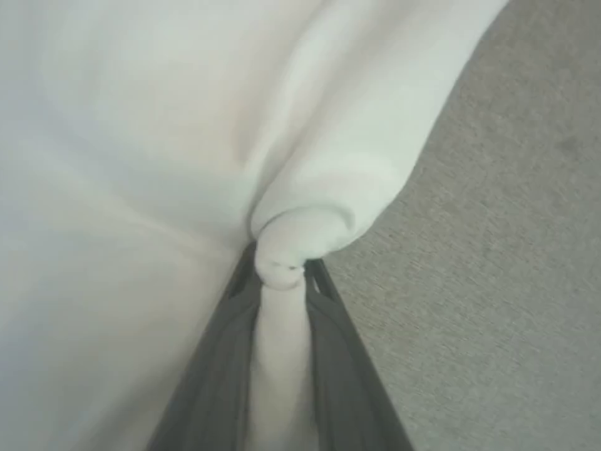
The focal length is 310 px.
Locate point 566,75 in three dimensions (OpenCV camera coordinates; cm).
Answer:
(13.0, -7.4, 15.8)

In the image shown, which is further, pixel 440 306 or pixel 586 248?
pixel 586 248

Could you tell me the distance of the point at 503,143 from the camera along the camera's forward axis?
0.487 ft

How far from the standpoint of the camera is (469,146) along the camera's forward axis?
143 mm

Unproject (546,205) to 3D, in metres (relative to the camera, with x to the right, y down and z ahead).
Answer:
(0.120, -0.010, 0.160)

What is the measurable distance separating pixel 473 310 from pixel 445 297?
18mm

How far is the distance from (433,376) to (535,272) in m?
0.072

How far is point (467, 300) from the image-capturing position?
0.495 feet

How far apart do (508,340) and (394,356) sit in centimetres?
6.5

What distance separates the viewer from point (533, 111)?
0.502ft

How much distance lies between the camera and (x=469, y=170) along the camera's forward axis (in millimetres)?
144

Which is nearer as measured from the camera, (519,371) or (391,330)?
(391,330)

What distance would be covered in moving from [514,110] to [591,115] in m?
0.052

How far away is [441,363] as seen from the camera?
152 mm

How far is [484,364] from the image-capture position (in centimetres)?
16.0

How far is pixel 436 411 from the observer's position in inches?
6.04

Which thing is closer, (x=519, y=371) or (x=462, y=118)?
(x=462, y=118)
